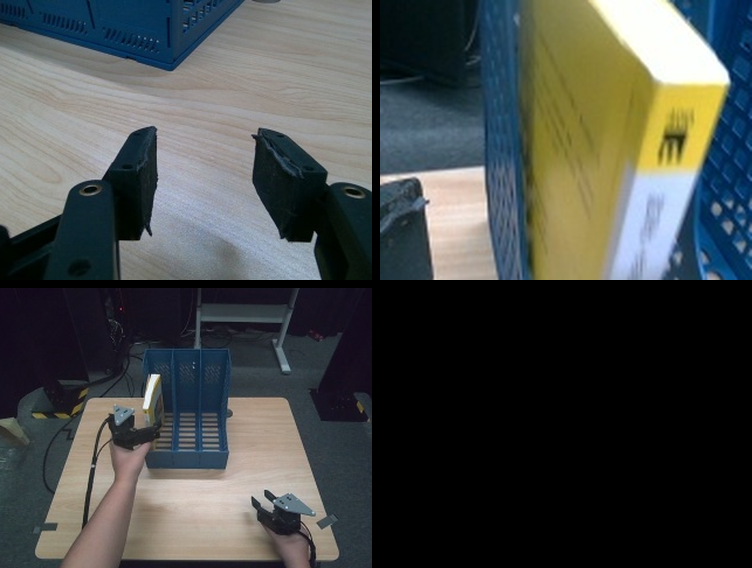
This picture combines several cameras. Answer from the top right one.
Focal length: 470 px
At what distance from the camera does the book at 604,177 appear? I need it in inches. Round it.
Approx. 4 in
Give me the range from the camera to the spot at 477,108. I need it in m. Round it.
Approx. 1.72 m
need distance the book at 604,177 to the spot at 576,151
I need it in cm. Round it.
Approx. 2 cm
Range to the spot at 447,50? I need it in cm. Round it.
Approx. 164 cm
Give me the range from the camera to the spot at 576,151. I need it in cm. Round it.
Approx. 13 cm
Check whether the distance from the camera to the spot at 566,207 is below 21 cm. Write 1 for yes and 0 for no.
1
